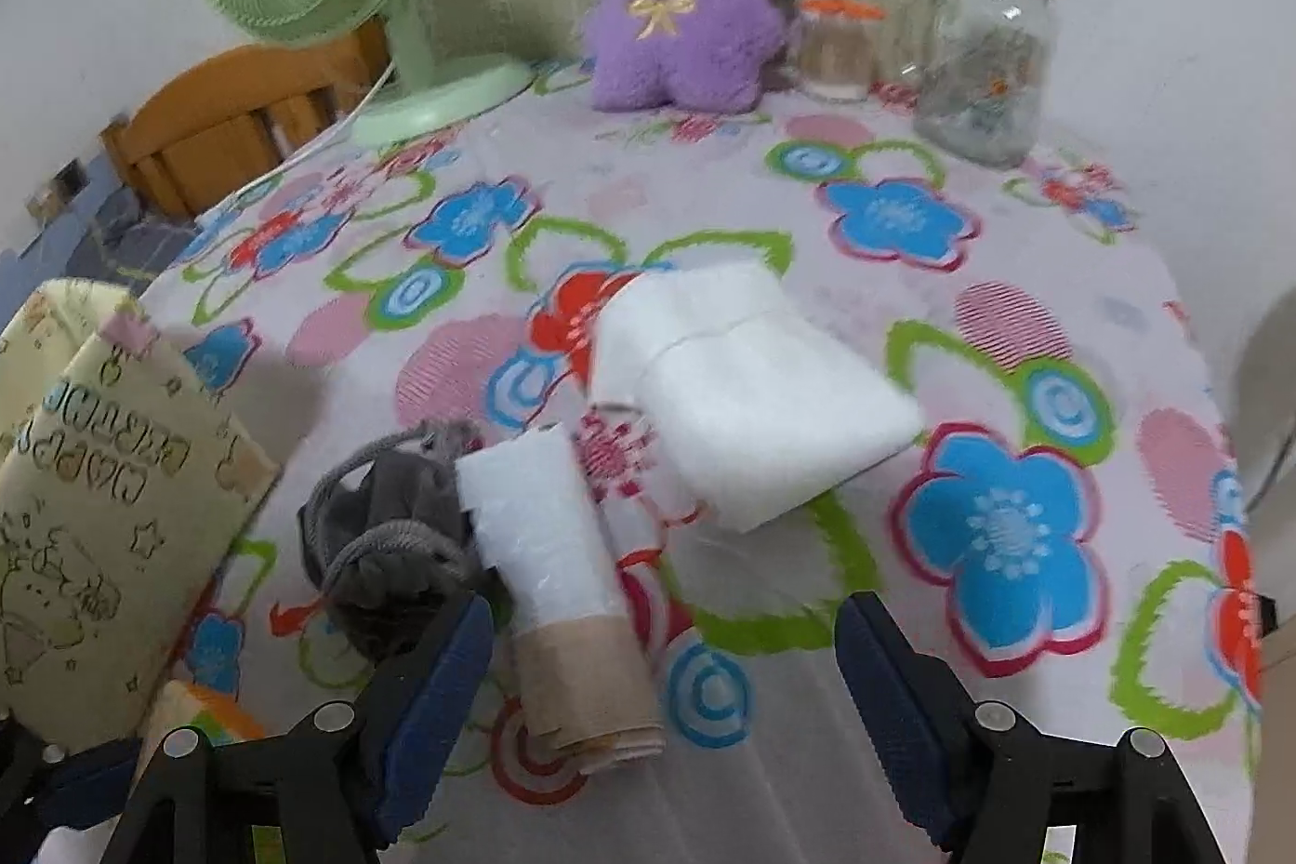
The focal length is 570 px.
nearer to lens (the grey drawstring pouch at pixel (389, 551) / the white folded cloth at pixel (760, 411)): the grey drawstring pouch
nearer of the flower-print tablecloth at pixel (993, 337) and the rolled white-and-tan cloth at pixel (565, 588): the rolled white-and-tan cloth
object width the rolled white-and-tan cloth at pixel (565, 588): 2.8 centimetres
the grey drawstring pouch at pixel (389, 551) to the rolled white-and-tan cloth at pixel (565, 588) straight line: 4.4 centimetres
